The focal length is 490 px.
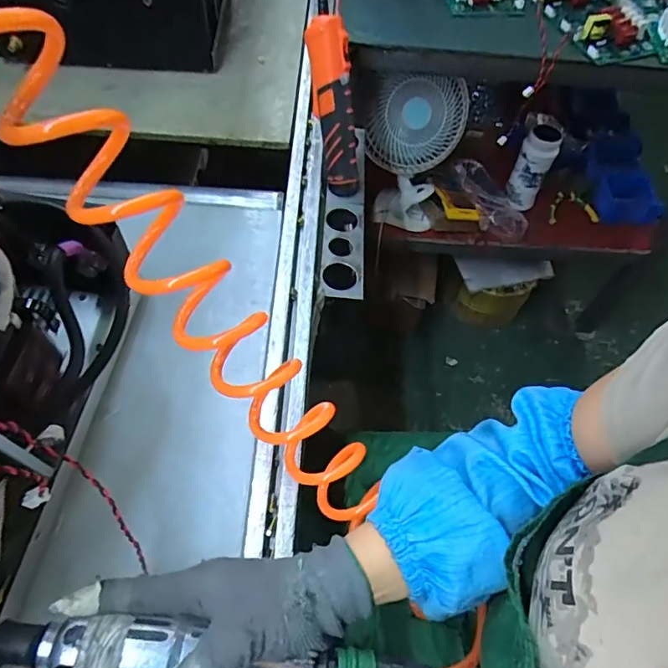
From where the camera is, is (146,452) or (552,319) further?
(552,319)

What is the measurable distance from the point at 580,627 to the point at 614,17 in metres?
0.84

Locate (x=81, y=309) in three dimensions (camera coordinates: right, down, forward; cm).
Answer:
(-25.4, -2.4, 50.4)

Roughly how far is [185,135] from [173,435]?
396 millimetres

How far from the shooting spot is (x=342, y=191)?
633 millimetres

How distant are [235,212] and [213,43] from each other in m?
0.27

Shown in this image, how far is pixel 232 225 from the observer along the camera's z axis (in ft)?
1.89

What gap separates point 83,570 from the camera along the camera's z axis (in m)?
0.39

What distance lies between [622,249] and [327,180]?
2.601 ft

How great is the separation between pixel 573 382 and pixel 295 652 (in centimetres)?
120.6

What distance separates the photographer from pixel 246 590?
11.26 inches

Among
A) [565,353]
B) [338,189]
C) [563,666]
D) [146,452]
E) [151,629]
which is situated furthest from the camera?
[565,353]

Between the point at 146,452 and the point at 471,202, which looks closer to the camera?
the point at 146,452

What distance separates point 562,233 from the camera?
1.10 metres

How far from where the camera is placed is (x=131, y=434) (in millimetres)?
456

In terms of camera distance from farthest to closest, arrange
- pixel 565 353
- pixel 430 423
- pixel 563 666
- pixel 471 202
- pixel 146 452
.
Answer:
pixel 565 353 → pixel 430 423 → pixel 471 202 → pixel 146 452 → pixel 563 666

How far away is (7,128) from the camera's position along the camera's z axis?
0.813 feet

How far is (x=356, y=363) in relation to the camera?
116.7 cm

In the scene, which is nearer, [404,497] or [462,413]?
[404,497]

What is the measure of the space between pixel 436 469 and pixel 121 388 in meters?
0.31

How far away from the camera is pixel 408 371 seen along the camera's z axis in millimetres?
1242

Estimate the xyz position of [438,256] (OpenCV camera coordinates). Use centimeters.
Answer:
(24.0, -17.7, 113.6)

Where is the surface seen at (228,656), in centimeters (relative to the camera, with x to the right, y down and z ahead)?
(-5.5, 16.9, 25.6)
